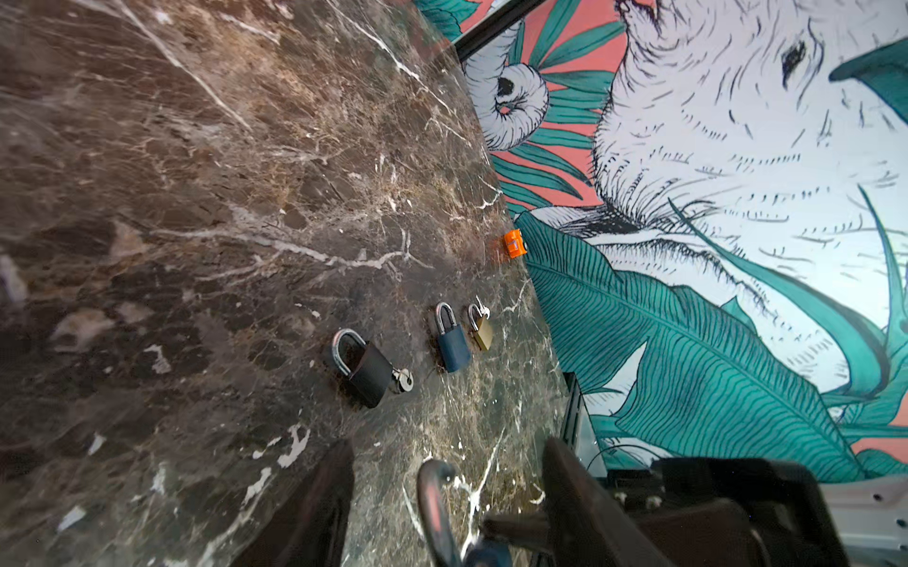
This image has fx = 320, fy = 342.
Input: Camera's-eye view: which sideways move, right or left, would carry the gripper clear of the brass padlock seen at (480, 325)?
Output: left
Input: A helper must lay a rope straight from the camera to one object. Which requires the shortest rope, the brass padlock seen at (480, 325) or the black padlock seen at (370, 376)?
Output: the black padlock
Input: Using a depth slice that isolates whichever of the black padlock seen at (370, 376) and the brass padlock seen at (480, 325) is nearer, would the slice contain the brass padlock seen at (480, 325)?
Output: no
